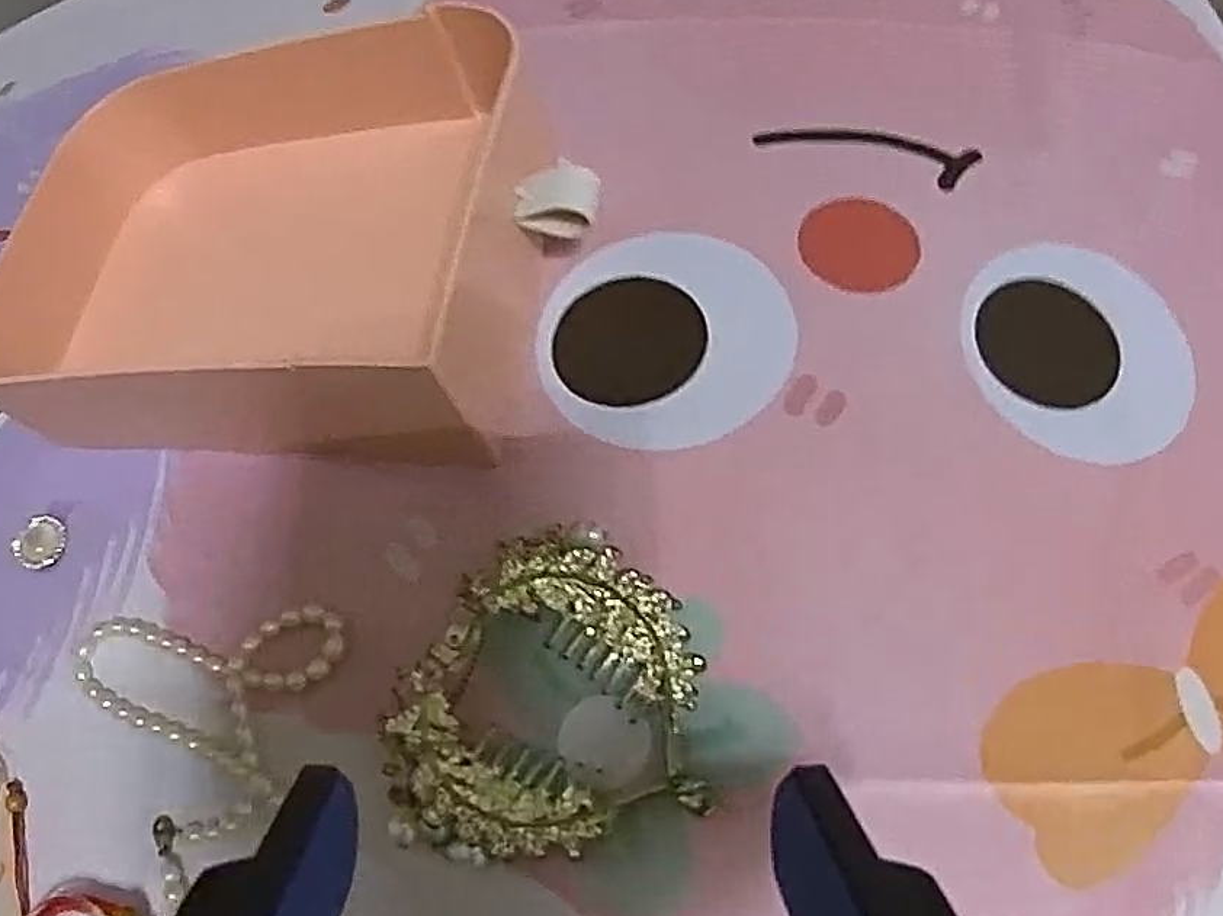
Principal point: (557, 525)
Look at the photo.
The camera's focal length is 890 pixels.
in camera coordinates (x right, y down, z forward), what is the position of the gold hair comb? use centimetres.
[-1.6, 5.4, 18.9]
